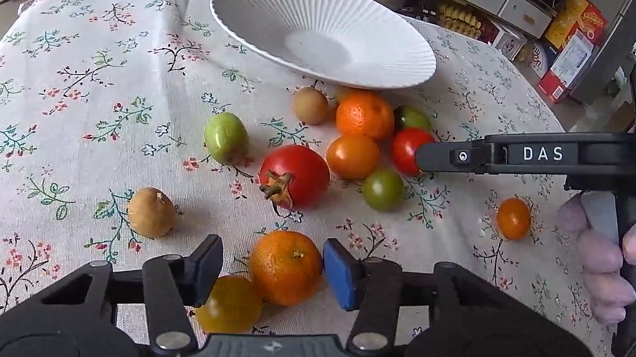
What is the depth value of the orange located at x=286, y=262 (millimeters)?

135 millimeters

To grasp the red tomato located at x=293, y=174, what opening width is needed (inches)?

1.5 inches

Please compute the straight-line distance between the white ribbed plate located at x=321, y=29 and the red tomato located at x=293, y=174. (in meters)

0.209 meters

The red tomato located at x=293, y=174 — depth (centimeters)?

17.3 centimeters

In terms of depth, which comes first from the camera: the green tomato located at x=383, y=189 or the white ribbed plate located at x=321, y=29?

The green tomato

